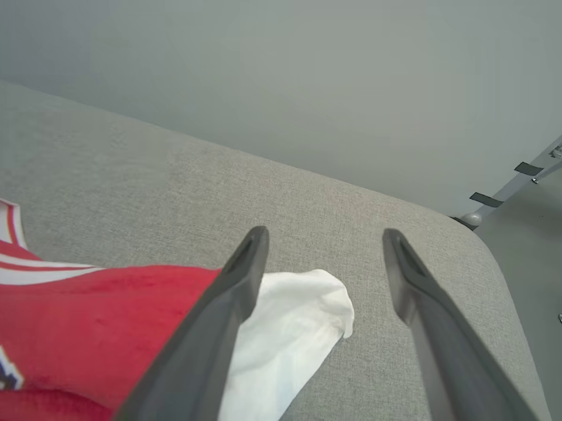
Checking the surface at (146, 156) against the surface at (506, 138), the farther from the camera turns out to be the surface at (506, 138).
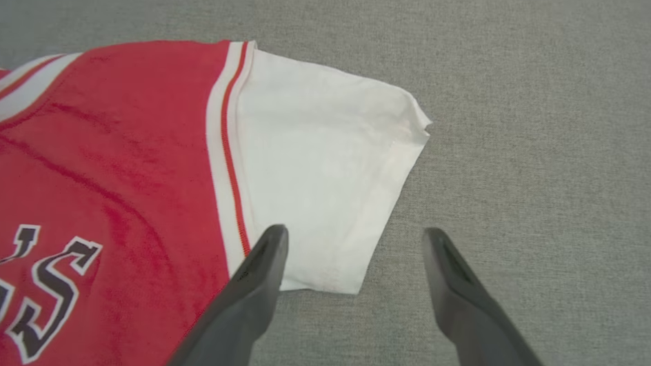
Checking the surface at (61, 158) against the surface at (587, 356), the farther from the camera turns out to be the surface at (61, 158).
